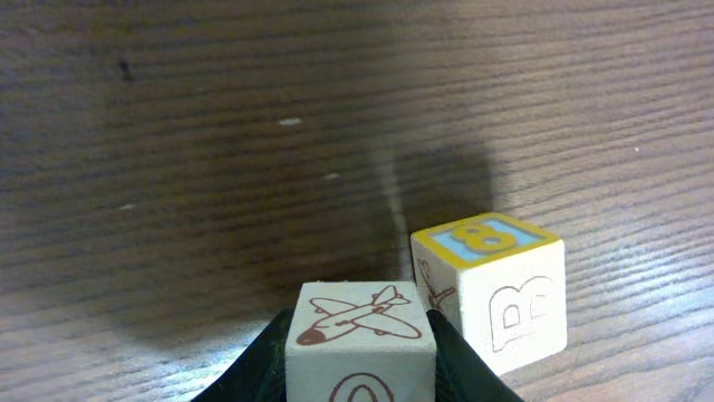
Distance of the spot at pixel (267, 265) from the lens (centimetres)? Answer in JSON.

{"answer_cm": 9.9}

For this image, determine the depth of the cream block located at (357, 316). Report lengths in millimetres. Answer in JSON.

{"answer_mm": 81}

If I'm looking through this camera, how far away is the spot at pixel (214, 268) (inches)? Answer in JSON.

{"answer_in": 3.8}

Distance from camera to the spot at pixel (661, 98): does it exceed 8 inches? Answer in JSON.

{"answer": false}

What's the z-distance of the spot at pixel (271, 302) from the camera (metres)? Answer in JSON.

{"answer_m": 0.101}

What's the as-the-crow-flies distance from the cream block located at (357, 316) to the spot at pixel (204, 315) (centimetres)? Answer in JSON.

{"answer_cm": 4.5}

